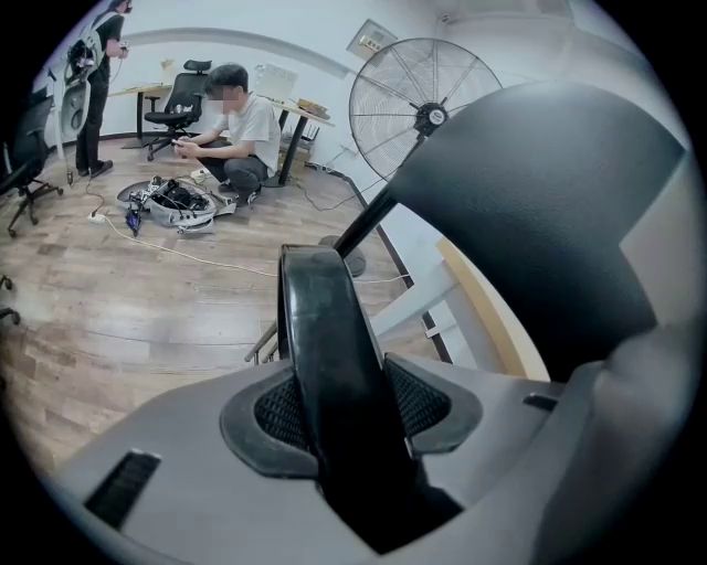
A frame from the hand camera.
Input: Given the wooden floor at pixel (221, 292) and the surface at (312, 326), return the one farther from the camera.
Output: wooden floor at pixel (221, 292)
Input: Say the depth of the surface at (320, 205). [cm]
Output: 166.7
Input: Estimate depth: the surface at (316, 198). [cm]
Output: 172.9
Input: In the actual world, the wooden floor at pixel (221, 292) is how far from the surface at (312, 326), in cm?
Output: 88.9
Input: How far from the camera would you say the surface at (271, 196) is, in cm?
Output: 135.5
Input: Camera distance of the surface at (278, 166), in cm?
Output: 176.3
